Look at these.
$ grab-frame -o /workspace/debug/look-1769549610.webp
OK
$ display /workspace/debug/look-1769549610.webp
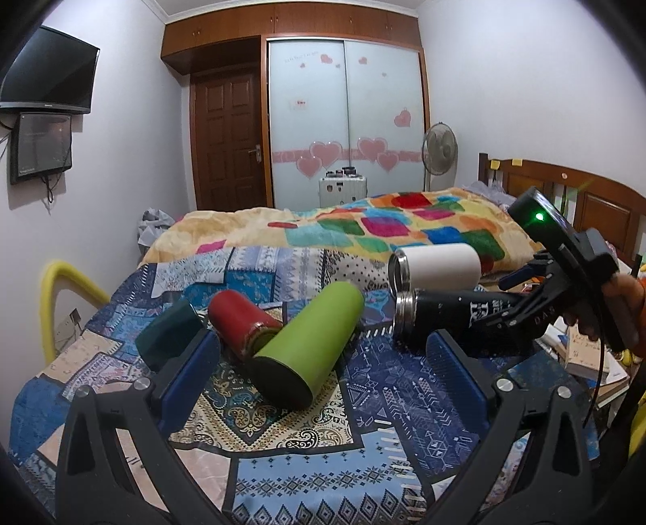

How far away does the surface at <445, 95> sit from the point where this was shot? 1637 millimeters
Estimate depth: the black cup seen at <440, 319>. 244 millimeters
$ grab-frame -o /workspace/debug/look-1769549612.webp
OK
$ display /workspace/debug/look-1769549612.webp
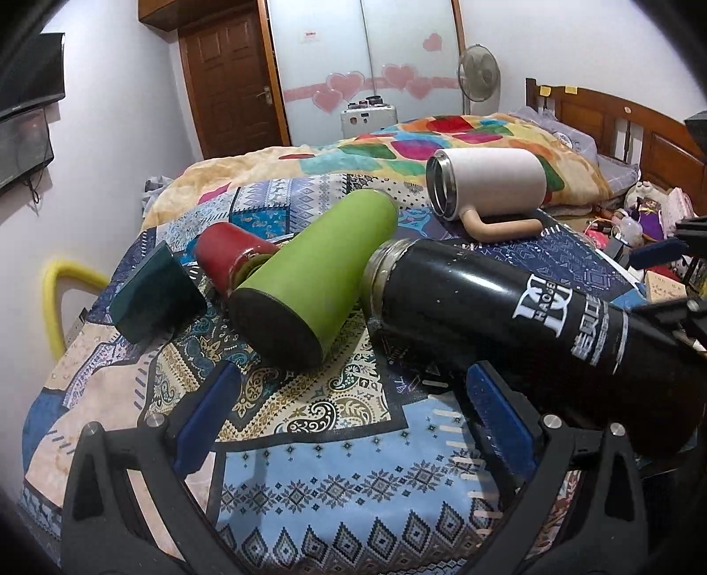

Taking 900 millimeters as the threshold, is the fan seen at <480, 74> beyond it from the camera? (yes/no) yes
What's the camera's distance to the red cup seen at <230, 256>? 188 millimeters
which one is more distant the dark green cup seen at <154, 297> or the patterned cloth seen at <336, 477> the dark green cup
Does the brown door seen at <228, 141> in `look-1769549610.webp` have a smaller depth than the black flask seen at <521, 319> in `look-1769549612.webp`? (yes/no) no
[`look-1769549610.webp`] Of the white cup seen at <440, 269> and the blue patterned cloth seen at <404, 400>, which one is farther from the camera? the white cup
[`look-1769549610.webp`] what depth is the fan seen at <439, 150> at 1616 millimeters
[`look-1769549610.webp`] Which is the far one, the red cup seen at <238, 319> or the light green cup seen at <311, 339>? the red cup
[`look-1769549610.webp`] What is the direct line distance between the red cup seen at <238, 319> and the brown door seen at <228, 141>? 2710 millimeters
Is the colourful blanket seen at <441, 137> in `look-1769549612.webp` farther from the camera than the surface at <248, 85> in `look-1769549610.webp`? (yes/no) no
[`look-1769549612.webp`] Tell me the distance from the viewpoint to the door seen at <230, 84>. 1856 millimeters
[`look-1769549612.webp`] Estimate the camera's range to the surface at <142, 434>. 53 millimeters
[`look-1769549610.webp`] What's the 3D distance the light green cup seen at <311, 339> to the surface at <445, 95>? 2358 millimeters
